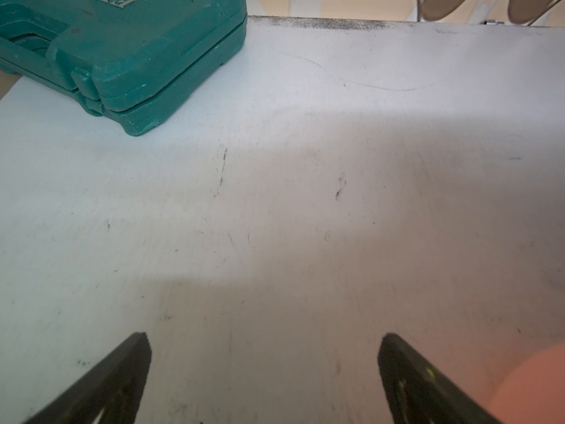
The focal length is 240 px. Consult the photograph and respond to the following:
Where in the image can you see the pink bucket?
(558, 378)

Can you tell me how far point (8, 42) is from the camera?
0.184 m

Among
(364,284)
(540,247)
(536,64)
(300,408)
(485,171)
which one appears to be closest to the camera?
(300,408)

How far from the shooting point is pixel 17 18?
7.81 inches

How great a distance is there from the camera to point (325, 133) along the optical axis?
0.216m

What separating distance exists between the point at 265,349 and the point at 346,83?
0.245 m

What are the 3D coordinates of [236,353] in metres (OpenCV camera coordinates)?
(-0.025, 0.072, 0.127)

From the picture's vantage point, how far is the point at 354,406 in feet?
0.398

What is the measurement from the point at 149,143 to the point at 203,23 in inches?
4.34

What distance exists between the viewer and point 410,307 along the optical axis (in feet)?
0.485

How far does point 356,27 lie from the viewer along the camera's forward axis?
0.317 m

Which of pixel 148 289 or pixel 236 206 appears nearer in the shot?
pixel 148 289

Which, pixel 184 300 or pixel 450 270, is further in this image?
pixel 450 270

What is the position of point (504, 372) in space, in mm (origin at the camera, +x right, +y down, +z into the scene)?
(118, 80, 136)

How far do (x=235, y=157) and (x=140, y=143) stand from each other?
3.29 inches

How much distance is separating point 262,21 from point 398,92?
0.196 metres

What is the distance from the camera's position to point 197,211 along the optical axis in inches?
6.57

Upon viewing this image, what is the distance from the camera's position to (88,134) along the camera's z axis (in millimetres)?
194
